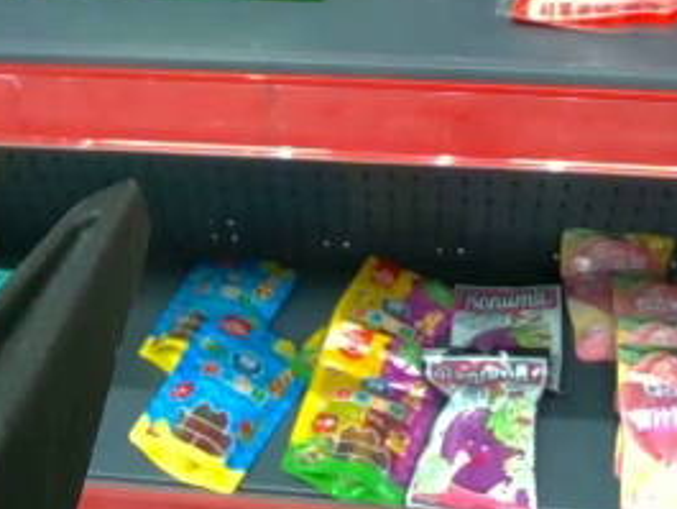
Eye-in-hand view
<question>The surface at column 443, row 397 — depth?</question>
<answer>Approx. 728 mm.</answer>
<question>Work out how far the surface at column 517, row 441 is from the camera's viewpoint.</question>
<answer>Approx. 682 mm.</answer>
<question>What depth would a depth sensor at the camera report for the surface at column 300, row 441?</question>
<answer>Approx. 695 mm.</answer>
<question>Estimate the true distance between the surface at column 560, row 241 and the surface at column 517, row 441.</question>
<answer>Approx. 237 mm.</answer>
